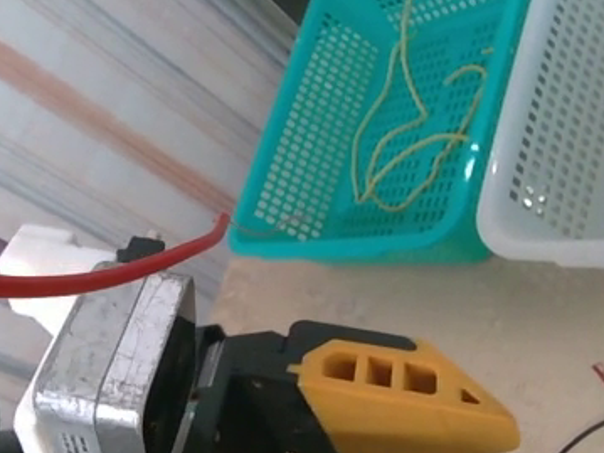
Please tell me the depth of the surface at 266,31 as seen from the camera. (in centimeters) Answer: 92.9 cm
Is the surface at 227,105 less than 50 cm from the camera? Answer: no
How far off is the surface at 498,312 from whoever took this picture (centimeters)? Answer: 53.7 cm
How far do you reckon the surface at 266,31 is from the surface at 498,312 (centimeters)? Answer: 55.3 cm
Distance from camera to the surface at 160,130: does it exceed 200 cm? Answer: no
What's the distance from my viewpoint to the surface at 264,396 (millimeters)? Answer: 199 mm
